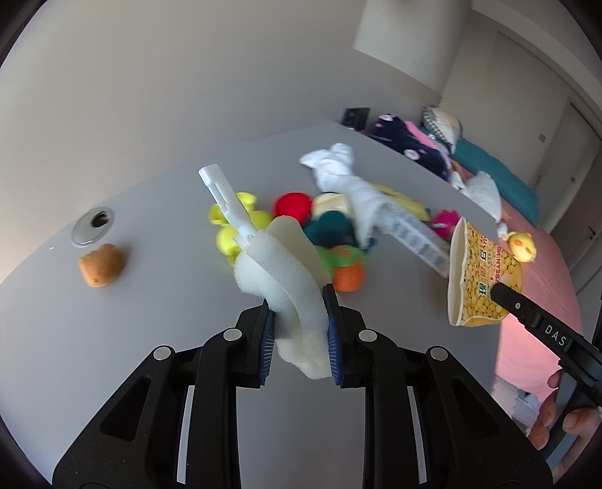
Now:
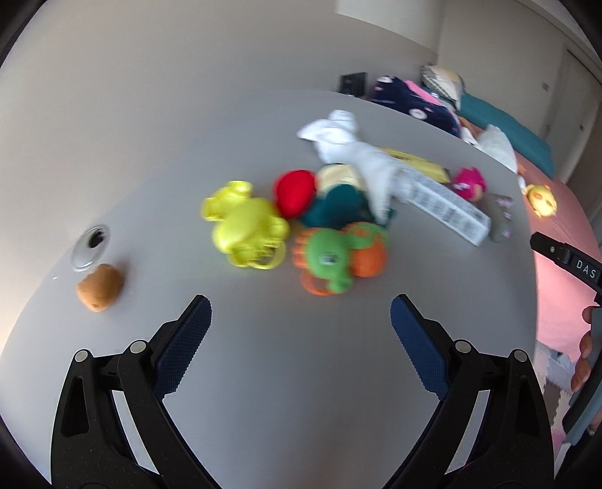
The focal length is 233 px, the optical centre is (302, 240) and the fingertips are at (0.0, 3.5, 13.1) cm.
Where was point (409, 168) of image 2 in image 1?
[394, 204]
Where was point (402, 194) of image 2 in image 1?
[384, 226]
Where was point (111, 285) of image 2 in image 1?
[114, 264]
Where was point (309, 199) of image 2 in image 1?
[303, 220]
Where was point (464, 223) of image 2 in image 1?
[437, 258]
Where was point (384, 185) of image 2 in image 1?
[370, 216]
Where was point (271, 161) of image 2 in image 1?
[274, 180]
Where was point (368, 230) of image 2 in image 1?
[351, 252]
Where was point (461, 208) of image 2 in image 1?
[436, 244]
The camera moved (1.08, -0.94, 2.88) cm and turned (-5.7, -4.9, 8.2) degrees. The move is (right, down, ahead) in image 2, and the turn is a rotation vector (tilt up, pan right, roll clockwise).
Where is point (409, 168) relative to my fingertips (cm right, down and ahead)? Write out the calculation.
Same point in image 1: (394, 204)
Lens distortion: too large to triangulate
Estimated depth ≈ 23.7 cm
Right of the camera ≈ 12.3 cm
Down from the camera ≈ -8.2 cm
Offset = (right, down, depth) − fingertips = (12.3, -8.2, 23.7) − (0.0, 3.5, 13.1) = (12.3, -11.7, 10.6) cm
Would the fingertips close on that exact spot? no
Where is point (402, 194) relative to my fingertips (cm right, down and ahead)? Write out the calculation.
Same point in image 1: (384, 226)
Lens distortion: small
Without the rotation = (384, 226) rotated by (5.7, 4.9, -8.2) degrees = (404, 188)
Parallax in y = 188 − 194 = -6 px, too small to triangulate
Estimated depth ≈ 21.1 cm
Right of the camera ≈ 9.8 cm
Down from the camera ≈ -4.5 cm
Offset = (right, down, depth) − fingertips = (9.8, -4.5, 21.1) − (0.0, 3.5, 13.1) = (9.8, -8.0, 8.0) cm
Would the fingertips close on that exact spot? no
